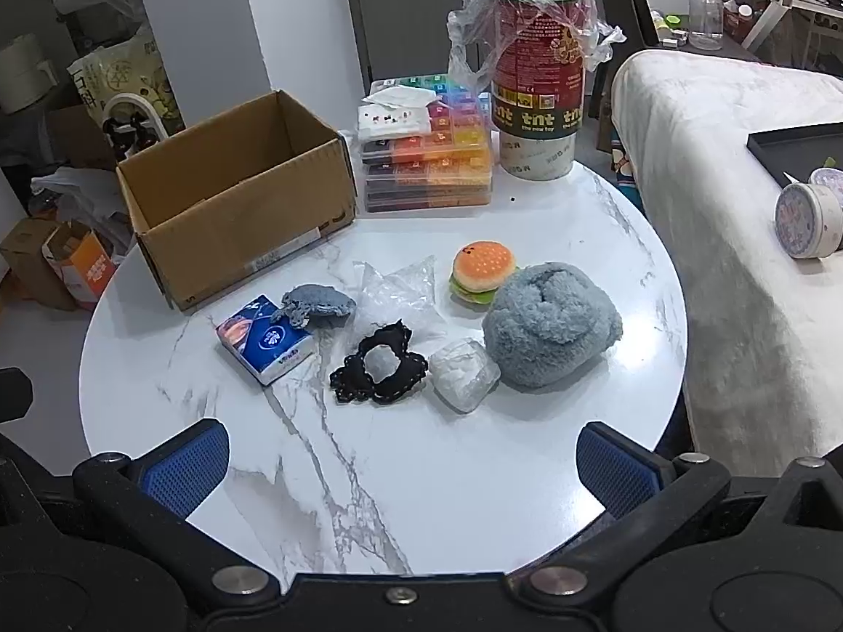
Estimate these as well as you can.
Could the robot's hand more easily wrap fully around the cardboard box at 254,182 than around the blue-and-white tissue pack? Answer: no
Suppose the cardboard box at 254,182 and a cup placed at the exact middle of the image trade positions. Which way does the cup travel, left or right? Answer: left
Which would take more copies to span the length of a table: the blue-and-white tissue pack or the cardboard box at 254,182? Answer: the blue-and-white tissue pack
